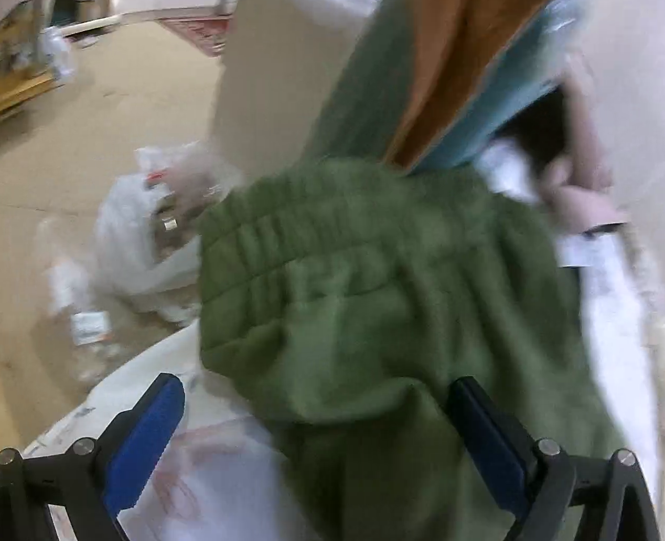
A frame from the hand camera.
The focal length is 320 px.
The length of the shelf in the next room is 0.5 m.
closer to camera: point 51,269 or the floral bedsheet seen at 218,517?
floral bedsheet seen at 218,517

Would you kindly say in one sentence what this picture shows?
The picture shows a two-fingered gripper close to a green piece of clothing lying on a white cloth, with plastic bags on the floor nearby.

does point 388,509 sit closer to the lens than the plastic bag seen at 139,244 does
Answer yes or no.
yes

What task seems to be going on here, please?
The gripper seems to be reaching for a piece of green clothing to handle it.

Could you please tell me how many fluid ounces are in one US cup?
8 fluid ounces

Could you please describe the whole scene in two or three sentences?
A green garment with a gathered, elastic-looking edge lies on a white cloth with faint reddish marks, with two dark gripper fingers with blue inner pads in the foreground. Teal, brown and blue items hang or stand just above the garment. Clear and white plastic bags rest on a beige floor to the left, and part of a red patterned rug shows in the background.

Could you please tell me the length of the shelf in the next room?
0.5 m

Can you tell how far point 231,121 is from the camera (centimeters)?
45.5

